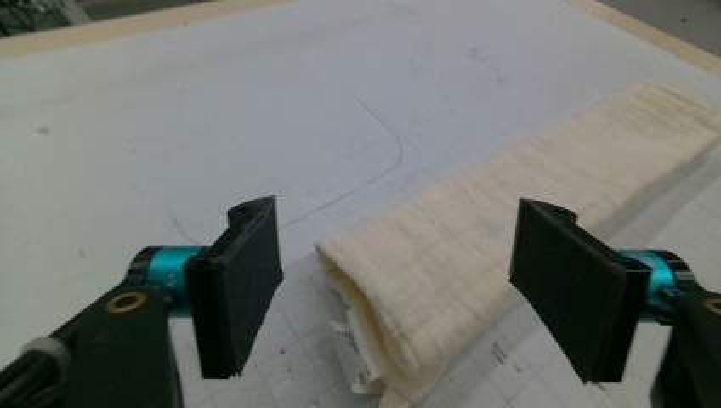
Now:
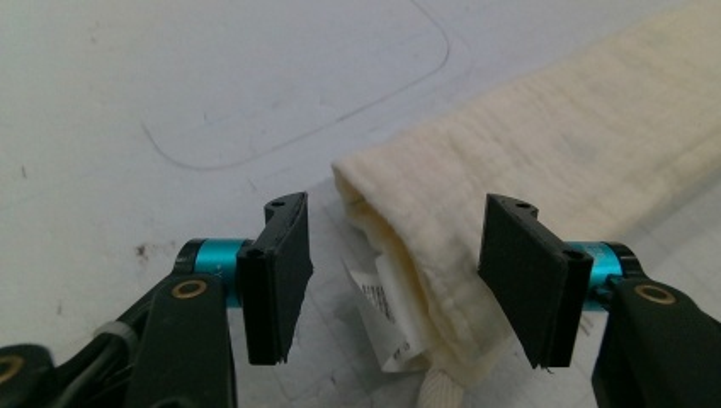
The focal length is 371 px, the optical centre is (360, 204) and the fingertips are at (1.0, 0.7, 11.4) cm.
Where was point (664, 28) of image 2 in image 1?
[551, 137]
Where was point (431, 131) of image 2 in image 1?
[384, 217]
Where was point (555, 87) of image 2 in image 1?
[474, 183]
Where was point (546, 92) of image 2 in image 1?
[468, 187]
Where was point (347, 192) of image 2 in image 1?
[326, 263]
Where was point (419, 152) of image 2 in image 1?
[375, 232]
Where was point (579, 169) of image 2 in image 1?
[489, 241]
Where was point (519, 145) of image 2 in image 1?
[447, 225]
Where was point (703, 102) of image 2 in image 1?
[573, 193]
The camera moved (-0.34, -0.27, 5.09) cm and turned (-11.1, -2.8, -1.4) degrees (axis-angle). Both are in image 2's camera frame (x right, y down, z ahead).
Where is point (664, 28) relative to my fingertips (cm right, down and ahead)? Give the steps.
Same point in image 1: (551, 137)
Lens distortion: small
Without the rotation = (551, 137) rotated by (11.1, 2.8, 1.4) degrees = (589, 61)
Shift in x = 589 - 664 = -75 px
Pixels from centre = 589 - 360 = 229 px
Depth = (focal length * move right - pixels from centre * move ahead) / shift = (371 * (-0.34) - 229 * 5.09) / (-75) = (-126.14 - 1165.61) / (-75) = -1291.75 / (-75) = 17.2 cm
Right of the camera ~ 14.2 cm
Down from the camera ~ -8.3 cm
From the fingertips = (right, down, depth) - fingertips = (14.2, -8.3, 17.2) - (1.0, 0.7, 11.4) = (13.2, -9.0, 5.8) cm
If I closed now, would that point be between the fingertips? no
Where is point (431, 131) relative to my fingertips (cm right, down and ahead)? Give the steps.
Same point in image 1: (384, 217)
Lens distortion: small
Without the rotation = (384, 217) rotated by (11.1, 2.8, 1.4) degrees = (403, 145)
Shift in x = 403 - 431 = -28 px
Pixels from centre = 403 - 360 = 43 px
Depth = (focal length * move right - pixels from centre * move ahead) / shift = (371 * (-0.34) - 43 * 5.09) / (-28) = (-126.14 - 218.87) / (-28) = -345.01 / (-28) = 12.3 cm
Right of the camera = (x - centre x) * depth / focal length = (431 - 360) * 12.3 / 371 = 2.4 cm
Down from the camera = (y - centre y) * depth / focal length = (131 - 204) * 12.3 / 371 = -2.4 cm
From the fingertips = (right, down, depth) - fingertips = (2.4, -2.4, 12.3) - (1.0, 0.7, 11.4) = (1.4, -3.1, 0.9) cm
If I closed now, would that point be between the fingertips? no
